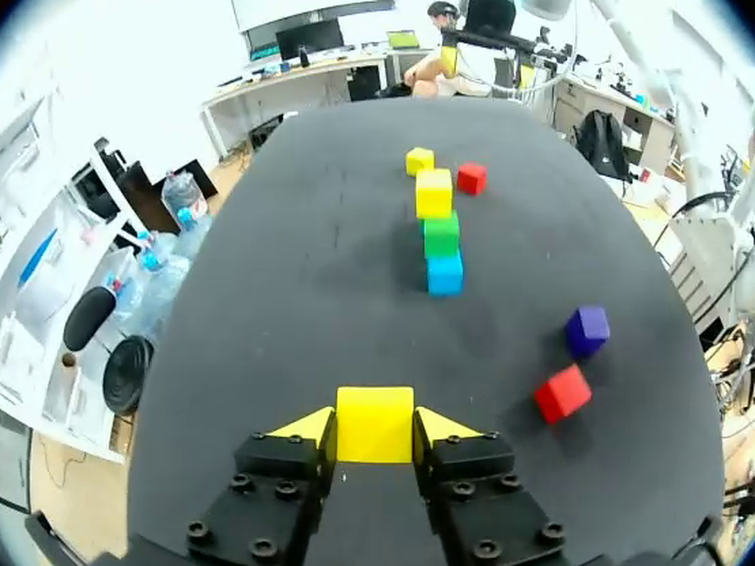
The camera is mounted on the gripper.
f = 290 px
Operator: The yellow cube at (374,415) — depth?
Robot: It's 0.112 metres away.
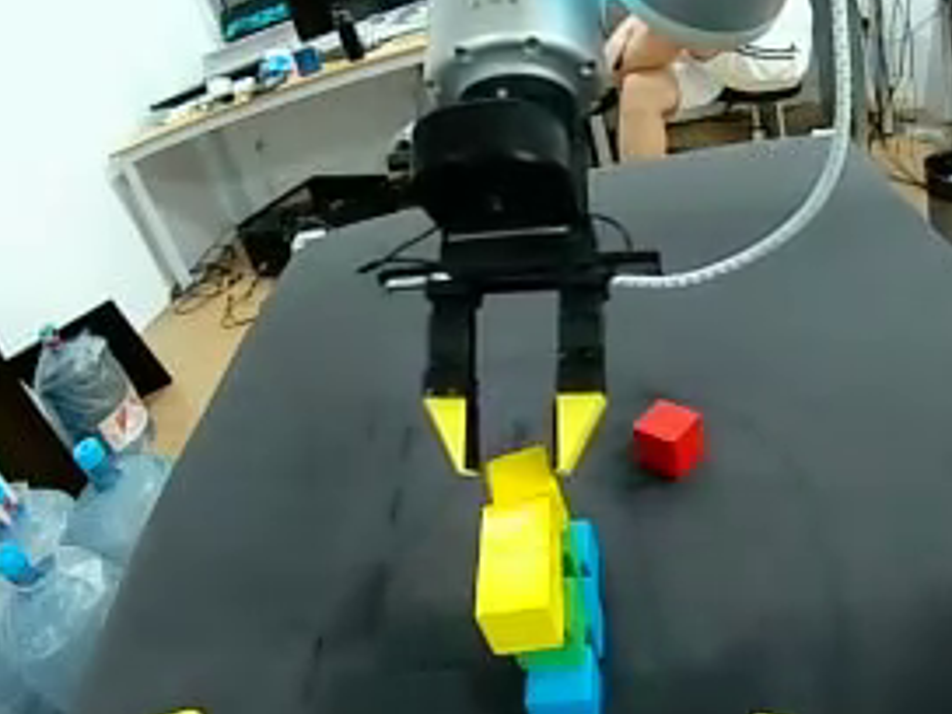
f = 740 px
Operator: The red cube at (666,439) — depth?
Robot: It's 0.417 metres away.
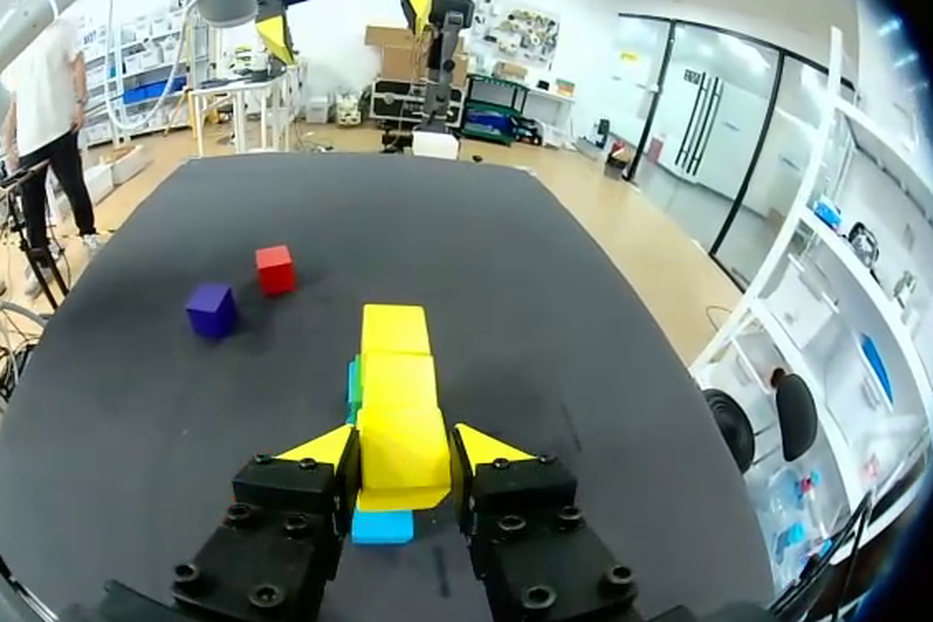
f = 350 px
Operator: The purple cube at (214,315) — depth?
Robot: It's 0.233 metres away.
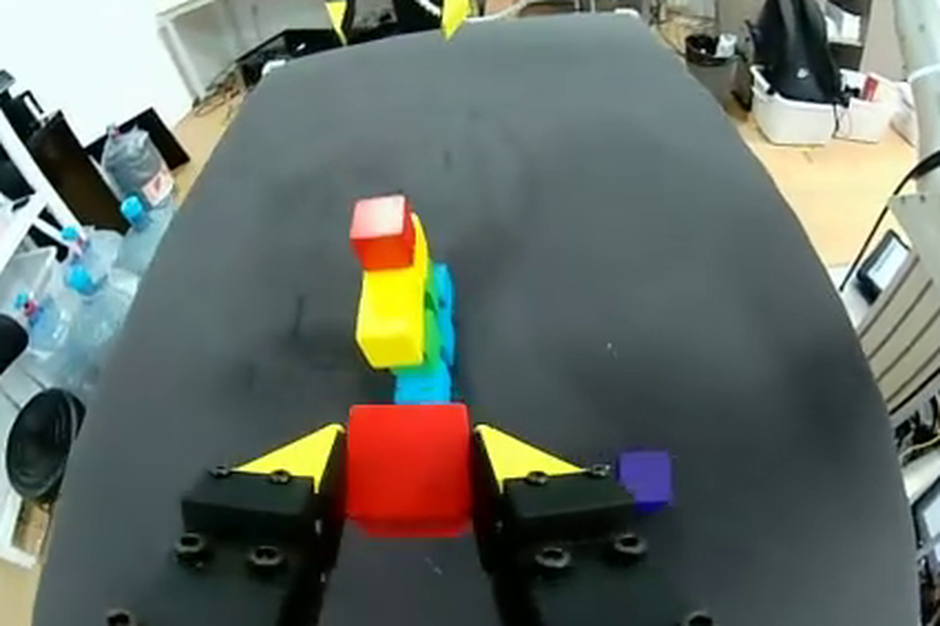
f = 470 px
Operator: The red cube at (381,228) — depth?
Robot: It's 0.255 metres away.
